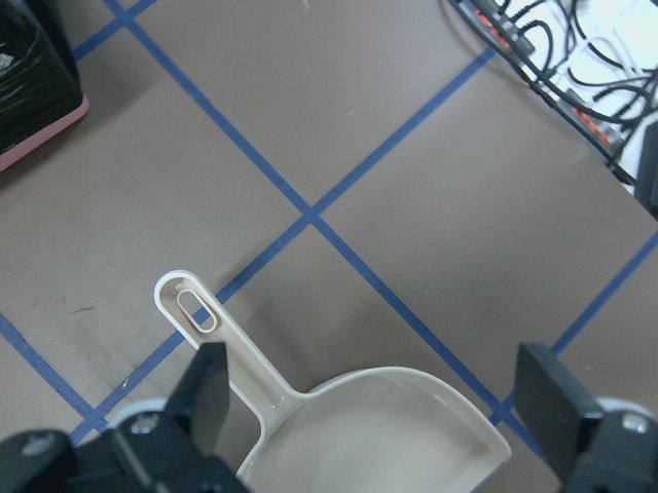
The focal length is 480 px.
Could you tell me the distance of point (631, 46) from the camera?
1.661ft

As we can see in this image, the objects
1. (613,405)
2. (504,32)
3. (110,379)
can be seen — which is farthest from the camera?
(504,32)

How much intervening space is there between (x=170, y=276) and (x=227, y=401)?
287mm

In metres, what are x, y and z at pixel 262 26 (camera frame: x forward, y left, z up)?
(0.468, 0.070, 0.216)

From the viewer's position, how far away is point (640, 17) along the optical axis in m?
0.515

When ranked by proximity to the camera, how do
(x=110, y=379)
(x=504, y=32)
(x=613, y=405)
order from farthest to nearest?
(x=504, y=32), (x=110, y=379), (x=613, y=405)

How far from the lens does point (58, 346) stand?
0.392m

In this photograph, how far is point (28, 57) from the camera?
34.9 centimetres

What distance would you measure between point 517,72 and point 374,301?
279mm

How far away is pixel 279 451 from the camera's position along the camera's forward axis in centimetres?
39.6

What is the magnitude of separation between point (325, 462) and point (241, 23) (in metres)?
0.415

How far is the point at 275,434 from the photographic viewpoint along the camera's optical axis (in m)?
0.399

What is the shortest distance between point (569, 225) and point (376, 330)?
216 mm

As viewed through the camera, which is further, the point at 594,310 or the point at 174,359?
the point at 594,310

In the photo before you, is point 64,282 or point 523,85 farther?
point 523,85

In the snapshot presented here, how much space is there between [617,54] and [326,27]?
12.20 inches

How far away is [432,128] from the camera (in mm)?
467

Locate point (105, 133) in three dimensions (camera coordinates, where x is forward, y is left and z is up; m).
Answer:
(0.430, 0.206, 0.102)

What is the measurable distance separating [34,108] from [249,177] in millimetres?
180

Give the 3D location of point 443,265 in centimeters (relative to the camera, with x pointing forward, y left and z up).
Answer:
(44.3, -10.2, -1.9)

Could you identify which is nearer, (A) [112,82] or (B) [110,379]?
(B) [110,379]

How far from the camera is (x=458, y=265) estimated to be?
444mm

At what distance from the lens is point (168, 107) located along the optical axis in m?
0.441
